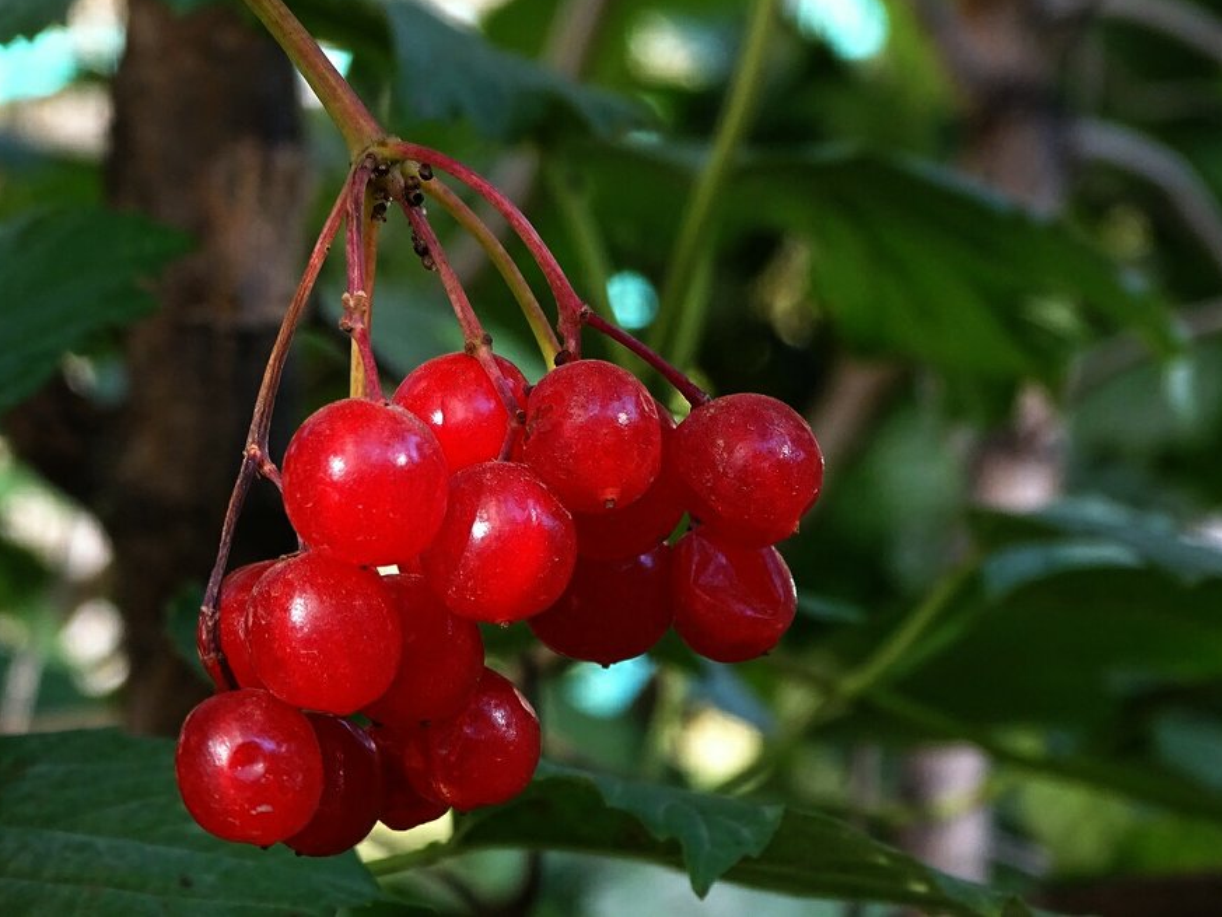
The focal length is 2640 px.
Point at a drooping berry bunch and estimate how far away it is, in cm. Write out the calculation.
Pixel: (468, 550)
Endpoints: (191, 808), (675, 370)
Apparent size = √((675 - 191)² + (808 - 370)²) = 653 px
Actual size ≈ 3.3 cm
Distance = focal length × actual size / apparent size = 2640 × 3.3 / 653 = 13.3 cm
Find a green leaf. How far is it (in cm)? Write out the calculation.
Pixel: (944, 265)
Endpoints: (731, 188), (1172, 346)
Apparent size = √((1172 - 731)² + (346 - 188)²) = 468 px
Actual size ≈ 4.6 cm
Distance = focal length × actual size / apparent size = 2640 × 4.6 / 468 = 25.9 cm
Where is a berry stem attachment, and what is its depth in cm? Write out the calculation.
Pixel: (258, 426)
Endpoints: (207, 664), (349, 185)
Apparent size = √((349 - 207)² + (664 - 185)²) = 500 px
Actual size ≈ 2.5 cm
Distance = focal length × actual size / apparent size = 2640 × 2.5 / 500 = 13.2 cm
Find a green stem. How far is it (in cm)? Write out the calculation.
Pixel: (851, 685)
Endpoints: (717, 790), (969, 571)
Apparent size = √((969 - 717)² + (790 - 571)²) = 334 px
Actual size ≈ 3.0 cm
Distance = focal length × actual size / apparent size = 2640 × 3.0 / 334 = 23.7 cm
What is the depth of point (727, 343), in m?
0.355
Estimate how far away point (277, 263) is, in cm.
21.2
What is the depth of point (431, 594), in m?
0.134
